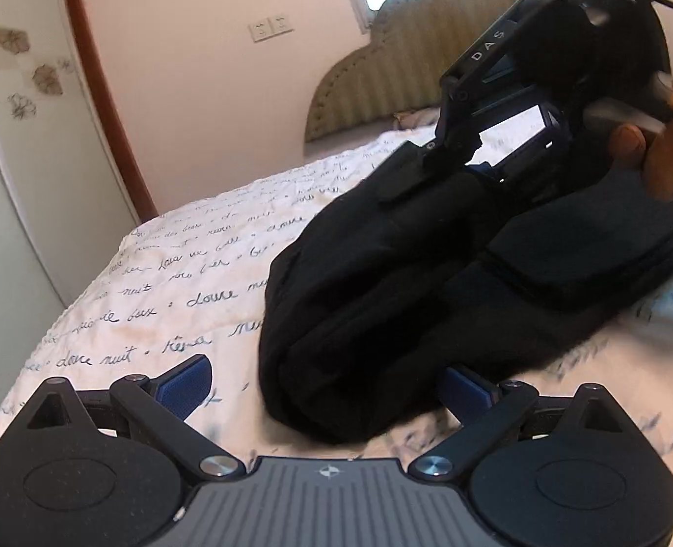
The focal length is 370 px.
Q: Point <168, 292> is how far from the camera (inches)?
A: about 13 in
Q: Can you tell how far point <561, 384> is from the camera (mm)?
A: about 138 mm
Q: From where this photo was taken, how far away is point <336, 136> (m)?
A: about 1.47 m
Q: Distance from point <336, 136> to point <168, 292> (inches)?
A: about 51 in
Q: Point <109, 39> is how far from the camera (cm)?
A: about 112 cm
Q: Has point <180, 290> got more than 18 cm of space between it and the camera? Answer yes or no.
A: yes
